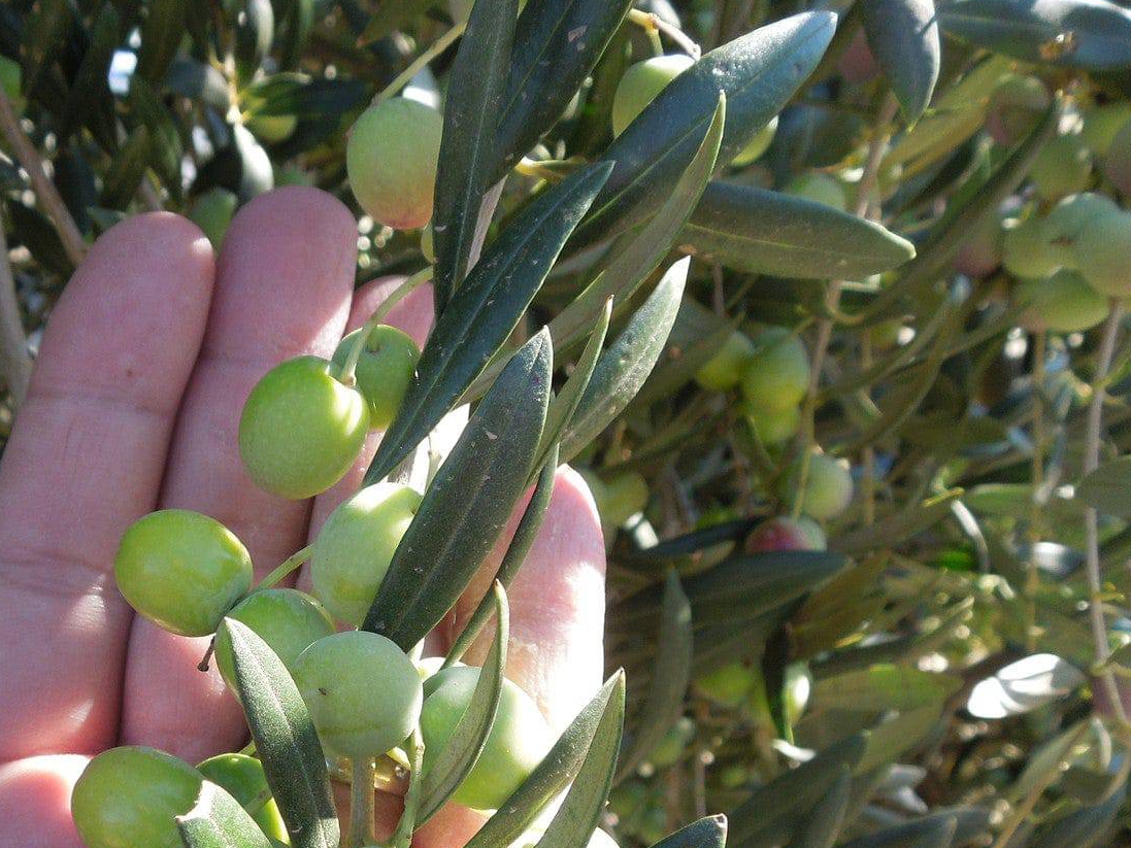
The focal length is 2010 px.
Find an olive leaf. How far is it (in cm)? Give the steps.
Position in the image: (467, 500)
Edge pixels: (391, 639), (552, 344)
Size in pixels = sqrt((552 - 391)^2 + (639 - 344)^2) = 336 px
Real size: about 4.0 cm
Distance = focal length * real size / size in pixels = 2010 * 4.0 / 336 = 23.9 cm
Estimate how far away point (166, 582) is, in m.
0.282
